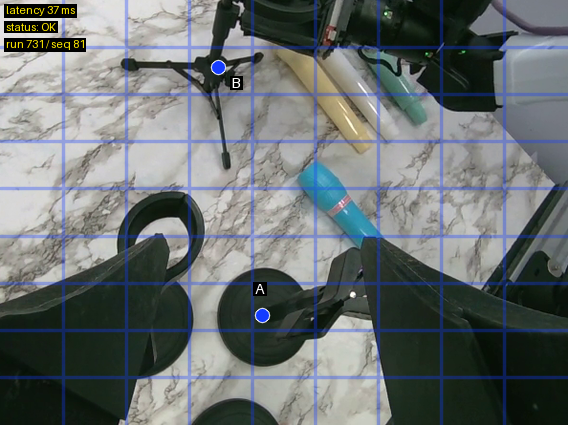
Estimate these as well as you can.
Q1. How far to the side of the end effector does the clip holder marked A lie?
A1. Left: 1.6 cm

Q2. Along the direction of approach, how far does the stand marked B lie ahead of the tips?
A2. 33.6 cm

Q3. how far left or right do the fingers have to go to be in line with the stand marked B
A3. Left: 7.2 cm

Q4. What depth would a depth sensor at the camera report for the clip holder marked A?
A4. 42.3 cm

